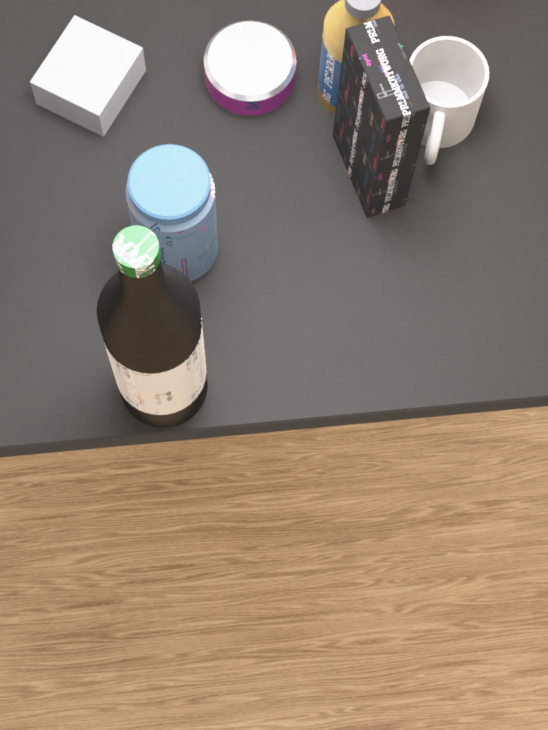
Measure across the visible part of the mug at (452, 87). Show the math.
Real size ≈ 9.7 cm
Opposite edges: (445, 36), (460, 141)
Apparent size = √((460 − 445)² + (141 − 36)²) = 106 px
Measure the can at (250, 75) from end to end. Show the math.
Real size ≈ 8.8 cm
Opposite edges: (250, 21), (250, 115)
Apparent size = 115 − 21 = 94 px
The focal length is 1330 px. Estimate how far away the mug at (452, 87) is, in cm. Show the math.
Distance = focal length × real size ÷ apparent size = 1330 × 9.7 ÷ 106 = 121.7 cm
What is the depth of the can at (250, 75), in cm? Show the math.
Distance = focal length × real size ÷ apparent size = 1330 × 8.8 ÷ 94 = 124.5 cm
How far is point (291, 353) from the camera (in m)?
1.17
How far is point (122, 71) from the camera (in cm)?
120.5
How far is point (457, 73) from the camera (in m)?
1.23
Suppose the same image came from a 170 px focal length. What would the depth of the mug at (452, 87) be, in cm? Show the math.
Distance = focal length × real size ÷ apparent size = 170 × 9.7 ÷ 106 = 15.6 cm
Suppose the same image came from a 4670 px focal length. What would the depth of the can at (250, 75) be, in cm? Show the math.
Distance = focal length × real size ÷ apparent size = 4670 × 8.8 ÷ 94 = 437.2 cm
